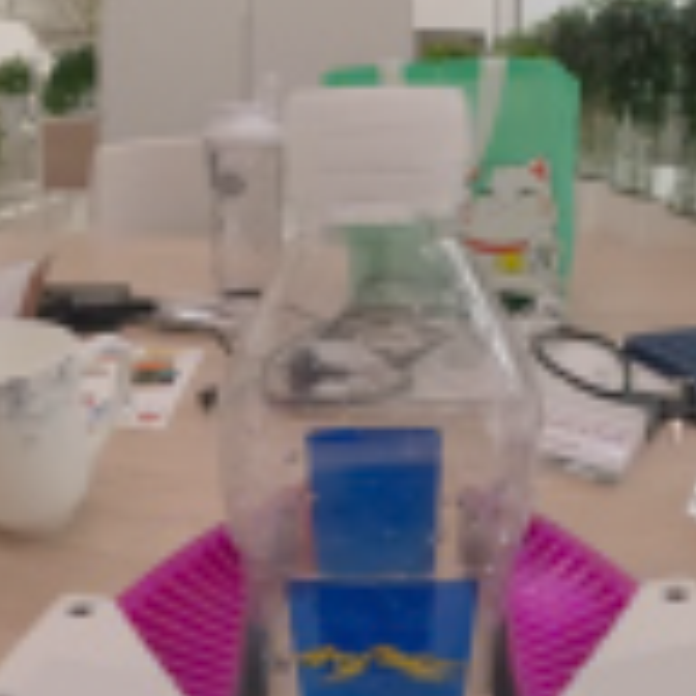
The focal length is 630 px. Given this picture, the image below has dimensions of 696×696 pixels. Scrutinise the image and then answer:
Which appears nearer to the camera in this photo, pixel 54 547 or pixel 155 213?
pixel 54 547

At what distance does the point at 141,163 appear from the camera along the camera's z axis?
3.645ft

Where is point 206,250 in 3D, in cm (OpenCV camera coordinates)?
(-21.7, -14.5, 94.2)

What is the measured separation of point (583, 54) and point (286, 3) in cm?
281.9

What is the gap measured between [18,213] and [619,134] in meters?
4.63

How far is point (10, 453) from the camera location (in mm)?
264

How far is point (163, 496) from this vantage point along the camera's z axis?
13.51 inches

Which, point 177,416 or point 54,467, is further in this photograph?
point 177,416

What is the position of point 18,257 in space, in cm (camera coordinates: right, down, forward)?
(-52.1, -12.6, 89.4)

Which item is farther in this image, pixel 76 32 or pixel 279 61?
pixel 76 32

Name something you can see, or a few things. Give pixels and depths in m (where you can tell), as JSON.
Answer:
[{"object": "white cup", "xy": [18, 431], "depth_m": 0.263}, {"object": "clear water bottle", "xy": [380, 489]}]

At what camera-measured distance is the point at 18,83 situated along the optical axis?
3045mm

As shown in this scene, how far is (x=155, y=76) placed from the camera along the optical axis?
2.87 metres

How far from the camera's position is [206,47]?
2.81 metres

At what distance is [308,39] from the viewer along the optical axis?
2.79m

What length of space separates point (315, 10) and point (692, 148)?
7.891 ft

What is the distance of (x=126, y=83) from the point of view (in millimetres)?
2888

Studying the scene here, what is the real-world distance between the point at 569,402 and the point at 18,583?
14.27 inches
